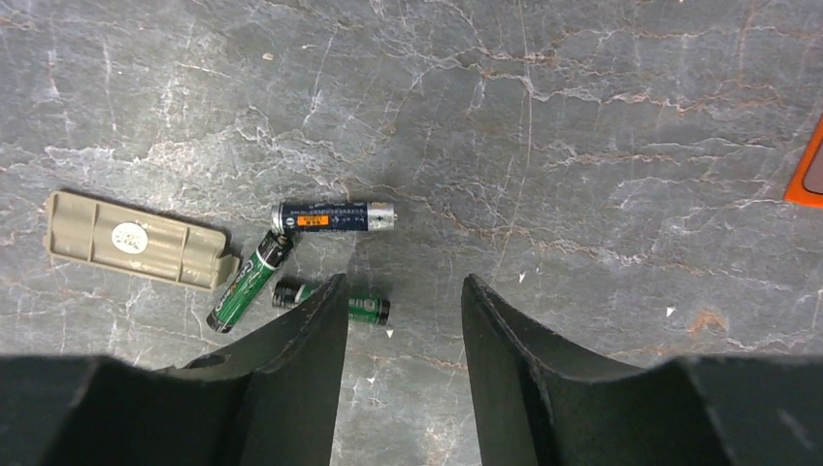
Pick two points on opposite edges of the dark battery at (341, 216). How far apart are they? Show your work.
Physical size ~ 4.1 cm
Opposite edges: (272, 217), (396, 216)
Size in the image = sqrt((396 - 272)**2 + (217 - 216)**2) = 124 px
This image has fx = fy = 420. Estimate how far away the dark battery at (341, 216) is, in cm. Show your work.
Depth = focal length * physical size / size in the image = 420 * 4.1 / 124 = 13.9 cm
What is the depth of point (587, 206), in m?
0.161
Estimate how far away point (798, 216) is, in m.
0.174
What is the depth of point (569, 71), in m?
0.143
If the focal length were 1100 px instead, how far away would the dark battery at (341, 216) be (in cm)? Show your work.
Depth = focal length * physical size / size in the image = 1100 * 4.1 / 124 = 36.4 cm
